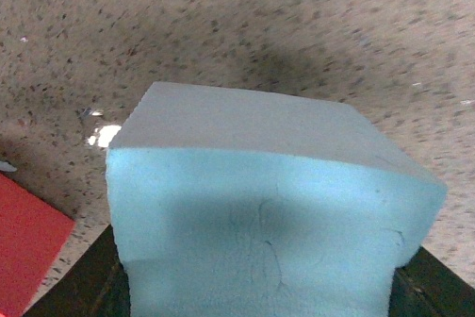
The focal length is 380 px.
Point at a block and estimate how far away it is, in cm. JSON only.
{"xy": [269, 213], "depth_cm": 6.7}
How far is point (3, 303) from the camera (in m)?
0.109
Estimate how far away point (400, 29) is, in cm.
15.7
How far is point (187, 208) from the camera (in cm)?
6.7
